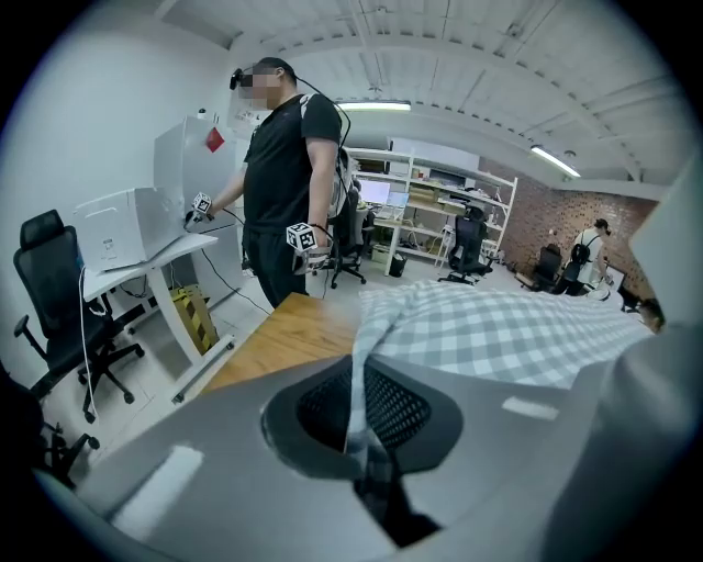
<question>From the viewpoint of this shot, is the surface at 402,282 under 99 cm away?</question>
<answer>nope</answer>
